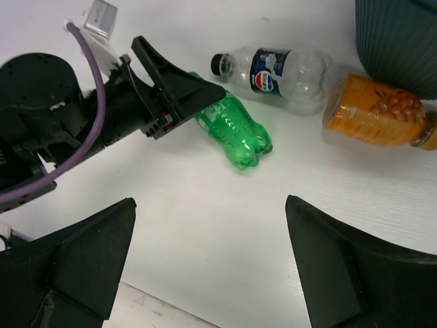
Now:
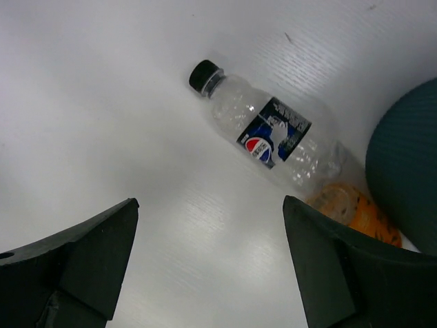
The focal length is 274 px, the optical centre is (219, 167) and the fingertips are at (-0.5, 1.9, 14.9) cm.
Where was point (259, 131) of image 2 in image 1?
[258, 67]
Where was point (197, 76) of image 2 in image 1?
[214, 65]
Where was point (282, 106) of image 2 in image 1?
[269, 48]
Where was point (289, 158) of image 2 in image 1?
[284, 72]
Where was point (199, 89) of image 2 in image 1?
[219, 73]
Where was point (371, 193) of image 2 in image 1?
[369, 73]
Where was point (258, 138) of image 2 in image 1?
[260, 72]
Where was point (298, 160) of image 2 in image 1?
[292, 71]
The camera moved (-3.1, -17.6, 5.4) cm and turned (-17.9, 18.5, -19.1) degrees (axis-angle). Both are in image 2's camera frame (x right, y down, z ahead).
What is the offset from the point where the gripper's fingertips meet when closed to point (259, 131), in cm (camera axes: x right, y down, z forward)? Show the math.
Match in image 1: (258, 67)
Lens distortion: small
With the camera's turn undone = (258, 67) rotated by (17.9, -18.5, 19.1) degrees = (221, -36)
Parallax in y = -36 - 131 = -167 px
Pixels from centre = -36 - 167 = -203 px
Depth = (focal length · move down - pixels from centre · move ahead) / parallax = (274 · (-17.6) - (-203) · 5.4) / (-167) = (-4822.4 - (-1096.2)) / (-167) = -3726.2 / (-167) = 22.3 cm
Right of the camera = (x - centre x) · depth / focal length = (259 - 219) · 22.3 / 274 = 3.3 cm
Down from the camera = (y - centre y) · depth / focal length = (131 - 167) · 22.3 / 274 = -2.9 cm
From the fingertips = (right, down, depth) - fingertips = (3.3, -2.9, 22.3) - (-0.5, 1.9, 14.9) = (3.8, -4.8, 7.4) cm
Is that point where the fingertips would close? no
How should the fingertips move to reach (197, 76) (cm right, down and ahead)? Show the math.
Match in image 1: (214, 65)
Lens distortion: small
With the camera's turn undone = (214, 65) rotated by (17.9, -18.5, 19.1) degrees = (173, -67)
Parallax in y = -67 - 76 = -143 px
Pixels from centre = -67 - 167 = -234 px
Depth = (focal length · move down - pixels from centre · move ahead) / parallax = (274 · (-17.6) - (-234) · 5.4) / (-143) = (-4822.4 - (-1263.6)) / (-143) = -3558.8 / (-143) = 24.9 cm
Right of the camera = (x - centre x) · depth / focal length = (197 - 219) · 24.9 / 274 = -2.0 cm
Down from the camera = (y - centre y) · depth / focal length = (76 - 167) · 24.9 / 274 = -8.3 cm
From the fingertips = (right, down, depth) - fingertips = (-2.0, -8.3, 24.9) - (-0.5, 1.9, 14.9) = (-1.5, -10.2, 10.0) cm
Is that point where the fingertips would close? no
